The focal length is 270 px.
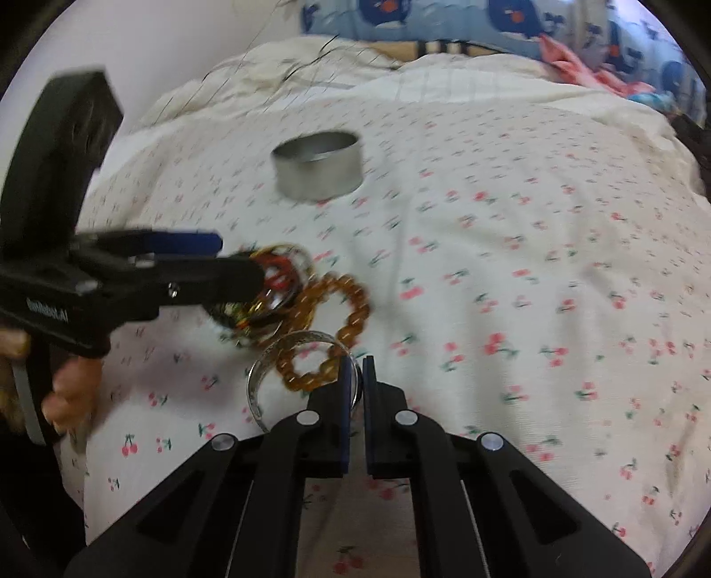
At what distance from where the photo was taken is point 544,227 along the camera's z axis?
18.3 cm

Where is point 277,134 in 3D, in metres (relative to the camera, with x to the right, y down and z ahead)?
(-0.142, -0.290, 0.410)

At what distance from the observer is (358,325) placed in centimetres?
16.6

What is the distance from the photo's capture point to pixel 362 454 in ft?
0.364

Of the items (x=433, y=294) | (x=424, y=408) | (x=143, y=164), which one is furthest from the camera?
(x=143, y=164)

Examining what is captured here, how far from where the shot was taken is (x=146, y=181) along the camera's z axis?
37.1cm

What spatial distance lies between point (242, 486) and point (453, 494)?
57 millimetres

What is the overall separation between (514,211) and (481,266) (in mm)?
75

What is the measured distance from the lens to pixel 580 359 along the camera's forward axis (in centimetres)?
10.8

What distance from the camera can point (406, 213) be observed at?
0.208 meters

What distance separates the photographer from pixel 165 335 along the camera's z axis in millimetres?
177

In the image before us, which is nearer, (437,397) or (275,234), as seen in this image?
(437,397)

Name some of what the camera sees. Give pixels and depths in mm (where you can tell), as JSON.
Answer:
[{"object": "thin silver bangle", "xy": [307, 378]}, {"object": "bed", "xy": [510, 249], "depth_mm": 178}]

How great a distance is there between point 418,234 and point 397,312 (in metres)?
0.066

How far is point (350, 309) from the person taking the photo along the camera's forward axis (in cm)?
17.6

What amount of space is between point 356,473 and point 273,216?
9.18 inches

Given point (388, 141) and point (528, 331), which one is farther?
point (388, 141)

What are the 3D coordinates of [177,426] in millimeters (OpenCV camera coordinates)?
(-110, 78, 128)
